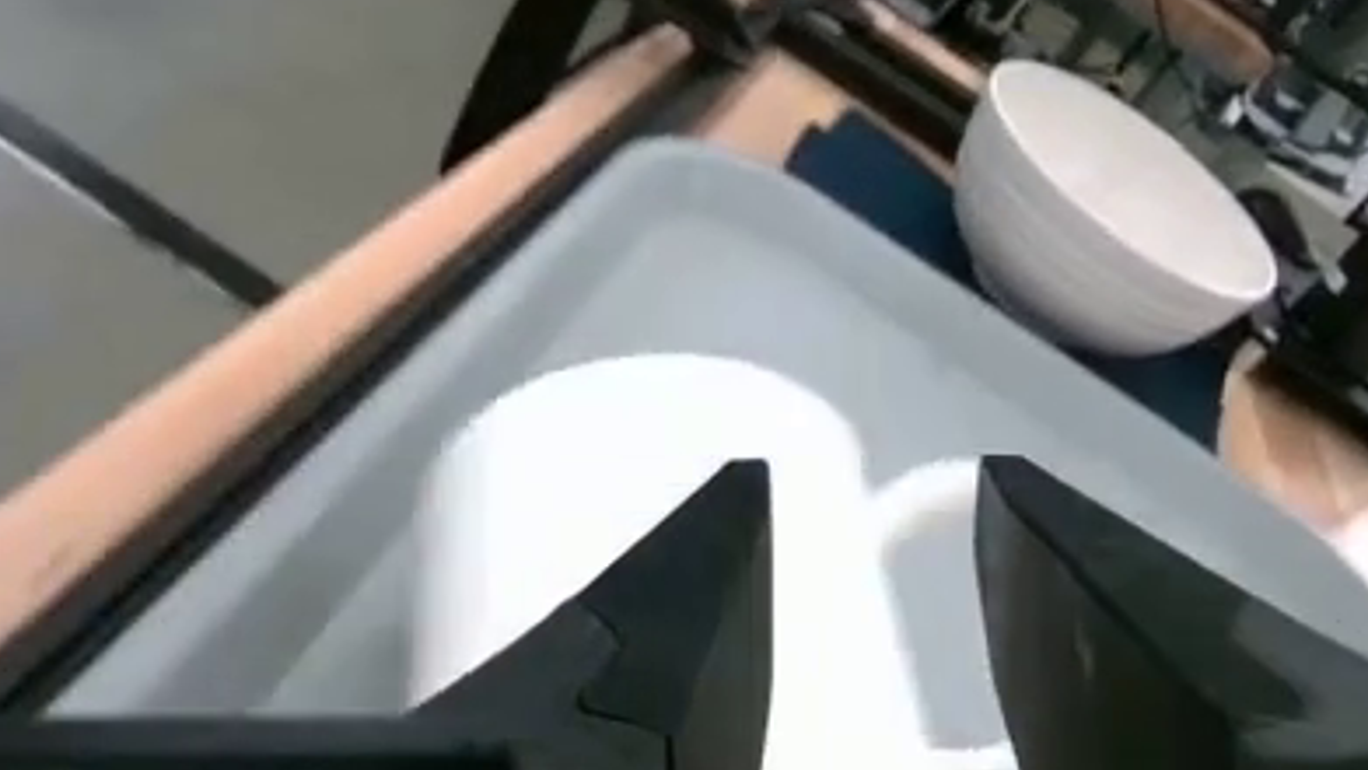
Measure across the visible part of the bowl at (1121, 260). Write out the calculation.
Actual span ≈ 12.9 cm
Edges: (967, 137), (1227, 320)
Span in the image = √((1227 - 967)² + (320 - 137)²) = 318 px
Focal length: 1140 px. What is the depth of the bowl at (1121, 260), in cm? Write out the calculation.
Depth = focal length × actual span / span in the image = 1140 × 12.9 / 318 = 46.2 cm
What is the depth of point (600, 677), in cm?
6.5
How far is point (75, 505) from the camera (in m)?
0.204
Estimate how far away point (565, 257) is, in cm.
32.3
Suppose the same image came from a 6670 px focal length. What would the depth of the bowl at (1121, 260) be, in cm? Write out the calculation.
Depth = focal length × actual span / span in the image = 6670 × 12.9 / 318 = 270.6 cm
